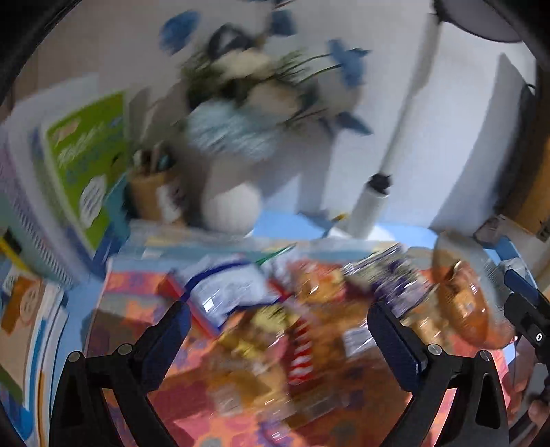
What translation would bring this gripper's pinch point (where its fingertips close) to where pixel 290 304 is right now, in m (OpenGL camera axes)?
(0.017, -0.037, -0.095)

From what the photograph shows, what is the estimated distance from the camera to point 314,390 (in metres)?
0.20

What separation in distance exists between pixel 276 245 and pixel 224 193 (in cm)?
12.3

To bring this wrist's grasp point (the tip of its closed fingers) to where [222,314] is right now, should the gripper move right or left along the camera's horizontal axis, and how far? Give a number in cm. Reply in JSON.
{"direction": "left", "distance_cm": 5.2}

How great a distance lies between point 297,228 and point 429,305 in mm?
286

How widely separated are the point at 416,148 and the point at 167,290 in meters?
0.48

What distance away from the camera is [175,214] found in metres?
0.31

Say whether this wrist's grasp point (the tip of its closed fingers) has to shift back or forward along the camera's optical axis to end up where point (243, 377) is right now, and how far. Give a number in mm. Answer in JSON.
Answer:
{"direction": "forward", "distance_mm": 35}

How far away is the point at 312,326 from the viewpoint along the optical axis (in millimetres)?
217

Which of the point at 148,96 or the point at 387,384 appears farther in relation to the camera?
the point at 148,96

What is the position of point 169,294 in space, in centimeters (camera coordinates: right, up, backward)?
(-14.5, -7.3, -25.5)

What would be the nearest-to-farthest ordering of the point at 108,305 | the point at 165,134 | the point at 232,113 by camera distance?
the point at 232,113, the point at 108,305, the point at 165,134

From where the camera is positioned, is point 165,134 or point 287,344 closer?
point 287,344

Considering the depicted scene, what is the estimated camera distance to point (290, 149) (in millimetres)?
317

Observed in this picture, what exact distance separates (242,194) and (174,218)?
0.13 meters

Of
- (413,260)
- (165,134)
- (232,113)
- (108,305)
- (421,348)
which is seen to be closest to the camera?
(421,348)

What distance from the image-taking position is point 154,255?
287mm

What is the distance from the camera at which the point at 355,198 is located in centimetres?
39.3

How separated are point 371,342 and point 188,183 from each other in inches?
14.68

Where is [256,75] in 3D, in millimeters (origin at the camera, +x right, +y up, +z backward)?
(-20, 164, -161)

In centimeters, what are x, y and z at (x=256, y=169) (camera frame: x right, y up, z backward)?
(-3.3, 12.1, -34.4)

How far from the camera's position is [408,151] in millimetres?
305

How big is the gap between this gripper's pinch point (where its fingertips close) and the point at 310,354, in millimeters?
113

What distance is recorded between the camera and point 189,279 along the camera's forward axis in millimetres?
199

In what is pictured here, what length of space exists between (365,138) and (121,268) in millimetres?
443

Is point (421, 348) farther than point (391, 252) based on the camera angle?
No

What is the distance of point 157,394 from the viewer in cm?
16.3
